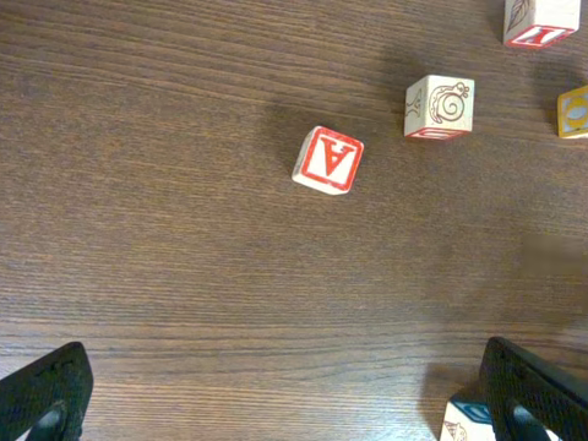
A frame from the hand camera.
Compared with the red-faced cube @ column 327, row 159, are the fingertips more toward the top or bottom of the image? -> Bottom
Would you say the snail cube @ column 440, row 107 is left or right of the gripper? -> Right
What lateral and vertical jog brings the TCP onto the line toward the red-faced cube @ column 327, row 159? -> 2.3 cm to the right; 0.5 cm up
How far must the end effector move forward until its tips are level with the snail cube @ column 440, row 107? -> 16.7 cm
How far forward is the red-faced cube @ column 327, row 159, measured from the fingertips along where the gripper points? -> 14.5 cm
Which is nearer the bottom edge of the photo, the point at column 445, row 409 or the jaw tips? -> The point at column 445, row 409
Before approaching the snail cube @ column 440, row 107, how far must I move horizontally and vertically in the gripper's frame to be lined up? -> 9.0 cm to the right; 3.0 cm up
